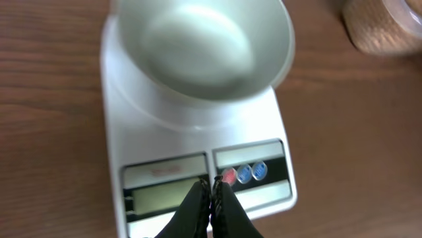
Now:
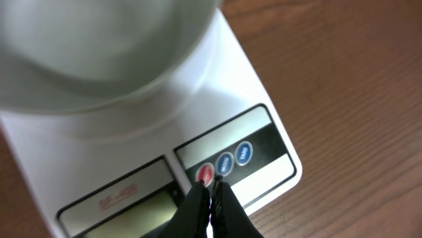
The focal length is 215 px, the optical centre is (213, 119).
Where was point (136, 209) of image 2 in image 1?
[175, 184]
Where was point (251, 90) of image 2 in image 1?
[275, 128]
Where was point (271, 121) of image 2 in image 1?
[283, 155]
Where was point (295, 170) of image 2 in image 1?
[291, 193]
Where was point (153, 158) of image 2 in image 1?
[198, 151]
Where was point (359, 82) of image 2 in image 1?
[348, 149]
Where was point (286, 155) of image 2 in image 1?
[287, 180]
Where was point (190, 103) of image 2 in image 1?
[233, 123]
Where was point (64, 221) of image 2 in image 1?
[125, 175]
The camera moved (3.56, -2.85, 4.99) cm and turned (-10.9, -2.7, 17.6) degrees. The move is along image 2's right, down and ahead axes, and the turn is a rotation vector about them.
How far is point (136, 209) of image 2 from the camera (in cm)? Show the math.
Same point in image 1: (175, 184)
Lens distortion: small
Without the rotation = (175, 184) rotated by (10.9, 2.7, -17.6) degrees = (201, 148)
Disparity in x = 201 - 136 = 65 px
Pixels from centre = 201 - 213 = -12 px
Depth = (focal length * move right - pixels from centre * move ahead) / disparity = (215 * 3.56 - (-12) * 4.99) / 65 = (765.4 - (-59.88)) / 65 = 825.28 / 65 = 12.7 cm
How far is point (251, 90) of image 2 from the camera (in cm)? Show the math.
Same point in image 1: (275, 128)
Lens distortion: small
Without the rotation = (275, 128) rotated by (10.9, 2.7, -17.6) degrees = (281, 66)
Disparity in x = 281 - 251 = 30 px
Pixels from centre = 281 - 213 = 68 px
Depth = (focal length * move right - pixels from centre * move ahead) / disparity = (215 * 3.56 - 68 * 4.99) / 30 = (765.4 - 339.32) / 30 = 426.08 / 30 = 14.2 cm
